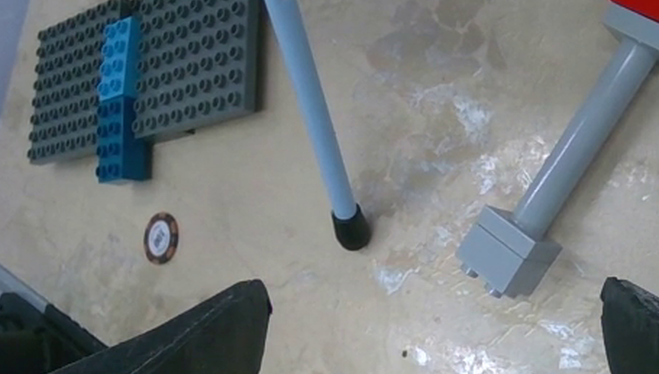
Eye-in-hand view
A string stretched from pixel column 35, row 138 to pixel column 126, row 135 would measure 5.8 in.
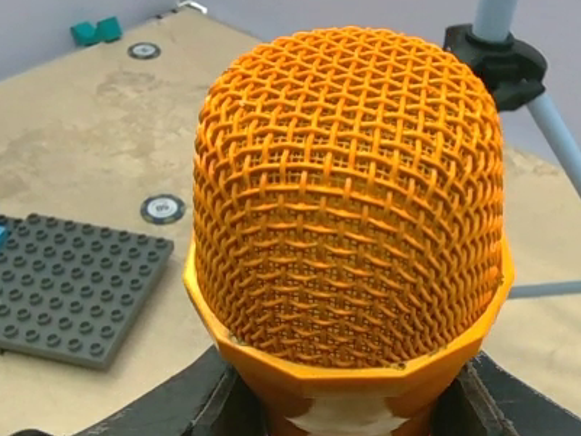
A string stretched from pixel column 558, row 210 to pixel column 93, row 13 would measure 25.7 in.
